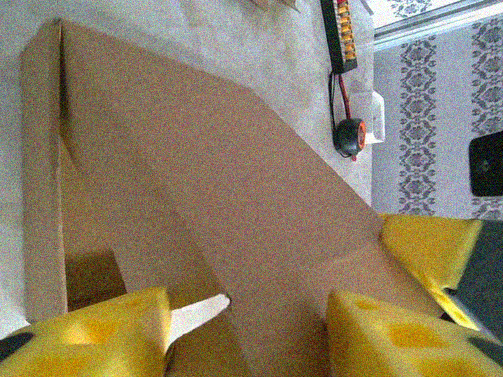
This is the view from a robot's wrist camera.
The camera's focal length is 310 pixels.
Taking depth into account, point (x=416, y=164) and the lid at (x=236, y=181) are 656 mm apart.
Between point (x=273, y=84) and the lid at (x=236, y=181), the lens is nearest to the lid at (x=236, y=181).
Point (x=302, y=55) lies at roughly 422 mm from the camera.
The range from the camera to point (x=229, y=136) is 157 mm.
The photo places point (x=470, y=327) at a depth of 136 mm.
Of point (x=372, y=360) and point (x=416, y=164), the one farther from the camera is point (x=416, y=164).
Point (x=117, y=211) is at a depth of 121 mm.
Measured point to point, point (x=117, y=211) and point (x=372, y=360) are 99 mm apart.
